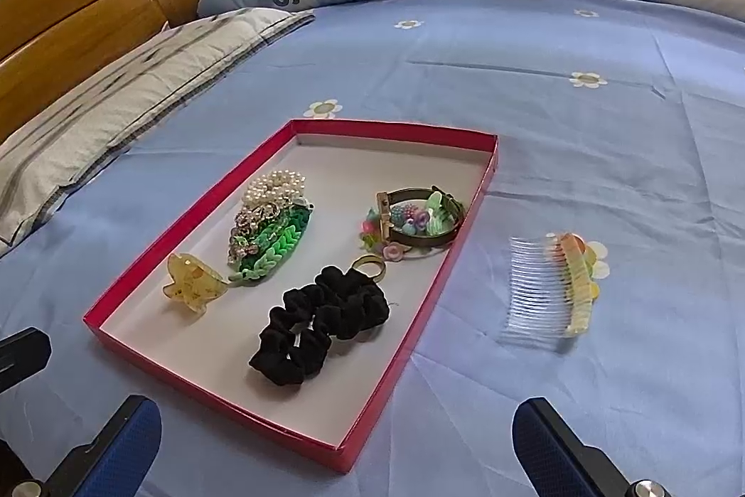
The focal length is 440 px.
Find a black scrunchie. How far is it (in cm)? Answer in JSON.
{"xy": [342, 304], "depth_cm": 25.1}
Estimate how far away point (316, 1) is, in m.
0.848
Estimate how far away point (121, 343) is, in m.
0.249
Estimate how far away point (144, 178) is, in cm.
48.2
